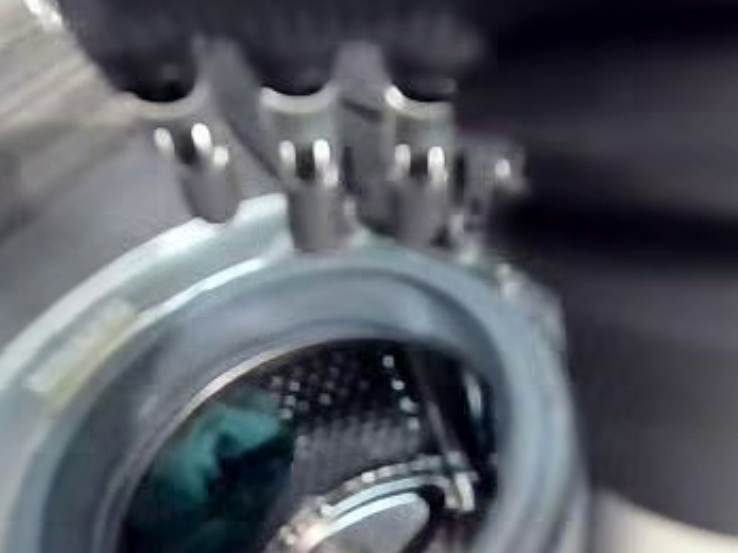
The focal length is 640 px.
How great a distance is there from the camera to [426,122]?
146 millimetres

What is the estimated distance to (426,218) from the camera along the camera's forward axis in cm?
16.7

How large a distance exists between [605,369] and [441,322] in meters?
0.366

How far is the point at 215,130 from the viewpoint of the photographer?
0.140 m

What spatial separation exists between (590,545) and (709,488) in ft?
0.066

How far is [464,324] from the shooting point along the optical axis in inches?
15.89

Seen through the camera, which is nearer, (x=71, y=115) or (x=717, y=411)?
(x=717, y=411)

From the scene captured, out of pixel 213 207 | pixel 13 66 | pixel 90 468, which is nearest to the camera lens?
pixel 213 207

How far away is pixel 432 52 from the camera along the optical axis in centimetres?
6.5

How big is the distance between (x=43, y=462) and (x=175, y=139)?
35.8 cm

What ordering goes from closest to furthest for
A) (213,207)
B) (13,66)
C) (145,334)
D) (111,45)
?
(111,45)
(213,207)
(145,334)
(13,66)

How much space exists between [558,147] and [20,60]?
714 millimetres

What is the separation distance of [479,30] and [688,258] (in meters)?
0.027

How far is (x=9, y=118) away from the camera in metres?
0.651

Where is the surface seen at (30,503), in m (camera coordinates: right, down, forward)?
(-0.212, 0.142, 0.388)

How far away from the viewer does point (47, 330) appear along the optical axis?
0.508 metres

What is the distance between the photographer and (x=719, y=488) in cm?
6.0

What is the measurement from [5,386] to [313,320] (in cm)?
23.4

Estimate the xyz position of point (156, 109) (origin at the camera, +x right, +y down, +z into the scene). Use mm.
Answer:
(-41, -31, 129)

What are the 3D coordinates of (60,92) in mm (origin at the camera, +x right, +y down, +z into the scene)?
(-310, -181, 685)

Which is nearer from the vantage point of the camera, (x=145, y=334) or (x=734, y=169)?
(x=734, y=169)

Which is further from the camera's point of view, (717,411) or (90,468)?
(90,468)

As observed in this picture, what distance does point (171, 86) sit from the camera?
0.388 feet
